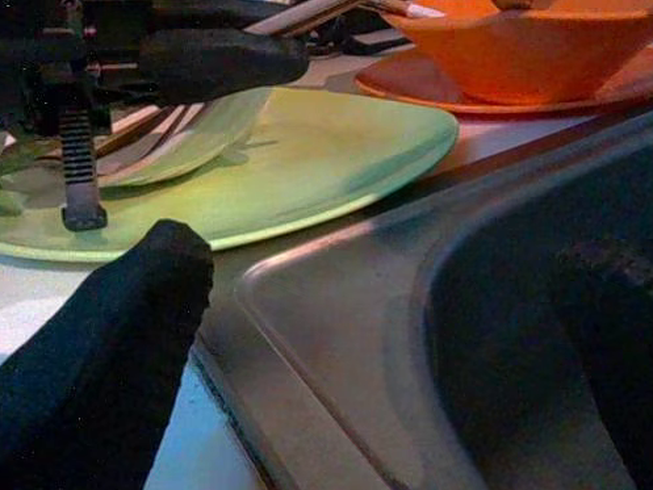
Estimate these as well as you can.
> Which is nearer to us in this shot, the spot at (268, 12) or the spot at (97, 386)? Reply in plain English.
Comparing the spot at (268, 12) with the spot at (97, 386), the nearer to the camera is the spot at (97, 386).
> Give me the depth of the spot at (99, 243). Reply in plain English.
The camera's distance to the spot at (99, 243) comes out to 193 mm.
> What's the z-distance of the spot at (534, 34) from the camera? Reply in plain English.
From the lens, the spot at (534, 34) is about 252 mm away.
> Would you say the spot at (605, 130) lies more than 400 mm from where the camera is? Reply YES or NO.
NO
